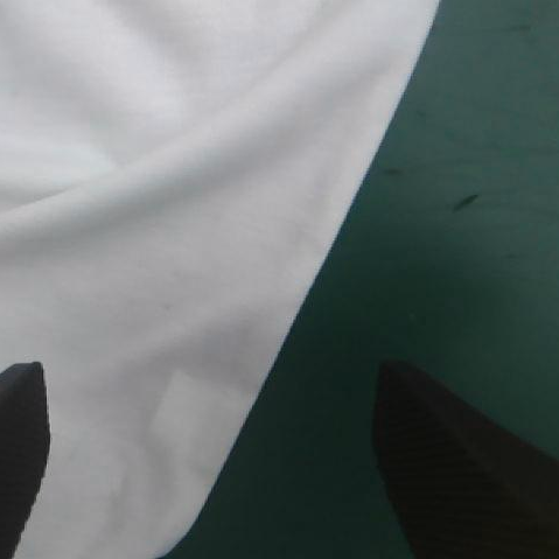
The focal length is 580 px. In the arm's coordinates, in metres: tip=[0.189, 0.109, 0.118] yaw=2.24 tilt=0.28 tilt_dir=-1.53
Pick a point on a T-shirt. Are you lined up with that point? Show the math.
T-shirt: at (62, 175)
Spot straight below the gripper: (238, 340)
Gap right in the image ≈ -0.050 m
Gap up in the image ≈ 0.045 m
Image right, in the arm's axes = (cos(yaw), sin(yaw)) = (cos(2.24), sin(2.24)) = (-0.620, 0.784)
Image up, in the arm's axes = (-sin(yaw), cos(yaw)) = (-0.784, -0.620)
Move = gap right × image right + gap up × image up = -0.050 × (-0.620, 0.784) + 0.045 × (-0.784, -0.620) = (-0.004, -0.067) m
Target = tip + move = (0.189, 0.109) + (-0.004, -0.067) = (0.185, 0.042) m
Length of the move = √((-0.004)² + (-0.067)²) = 0.067 m
Lined up (within 0.02 m)? 0.067 ≥ 0.02, so no
